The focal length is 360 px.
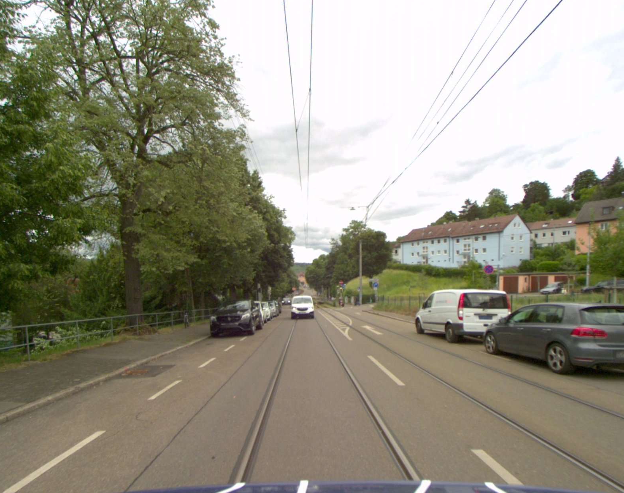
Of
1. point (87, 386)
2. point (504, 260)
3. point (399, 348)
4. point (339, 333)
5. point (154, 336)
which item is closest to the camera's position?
point (87, 386)

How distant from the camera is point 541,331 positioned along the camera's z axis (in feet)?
25.6

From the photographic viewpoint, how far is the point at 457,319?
11755mm

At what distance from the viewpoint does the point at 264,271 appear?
4412cm

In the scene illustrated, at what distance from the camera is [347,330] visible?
17.9m

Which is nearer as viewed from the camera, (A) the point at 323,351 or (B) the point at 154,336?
(A) the point at 323,351

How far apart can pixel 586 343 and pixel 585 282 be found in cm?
5140

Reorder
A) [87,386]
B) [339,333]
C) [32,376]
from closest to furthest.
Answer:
[87,386] → [32,376] → [339,333]

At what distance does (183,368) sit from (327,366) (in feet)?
12.5

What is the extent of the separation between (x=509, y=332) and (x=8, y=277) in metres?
11.2

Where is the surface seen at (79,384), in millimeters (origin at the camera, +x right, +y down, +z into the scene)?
(-4936, 2917, 7205)

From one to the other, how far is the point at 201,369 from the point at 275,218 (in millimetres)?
34288

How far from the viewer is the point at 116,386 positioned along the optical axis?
24.6ft

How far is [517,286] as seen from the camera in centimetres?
5490

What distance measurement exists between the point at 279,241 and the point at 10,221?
3667 centimetres

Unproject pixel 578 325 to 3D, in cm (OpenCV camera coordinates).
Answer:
(517, 155, 696)

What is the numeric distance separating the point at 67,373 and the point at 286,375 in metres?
5.29

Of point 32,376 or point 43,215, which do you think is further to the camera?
point 43,215

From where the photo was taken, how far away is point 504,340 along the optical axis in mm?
8926

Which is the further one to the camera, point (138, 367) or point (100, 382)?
point (138, 367)

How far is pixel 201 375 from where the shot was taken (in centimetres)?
813

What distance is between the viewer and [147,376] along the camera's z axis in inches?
325

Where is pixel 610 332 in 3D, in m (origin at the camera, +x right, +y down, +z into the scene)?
(5.60, 1.62, 6.71)
